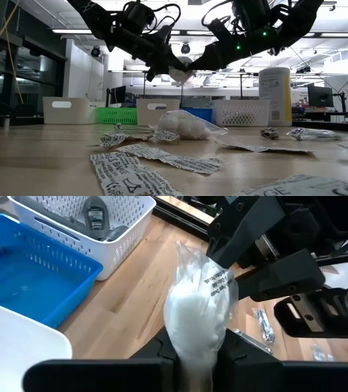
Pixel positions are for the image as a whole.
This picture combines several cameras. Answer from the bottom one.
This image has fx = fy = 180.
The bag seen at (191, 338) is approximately 0.025 meters in width.
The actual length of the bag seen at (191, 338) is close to 0.052 meters.
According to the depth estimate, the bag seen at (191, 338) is 0.066 meters from the camera.
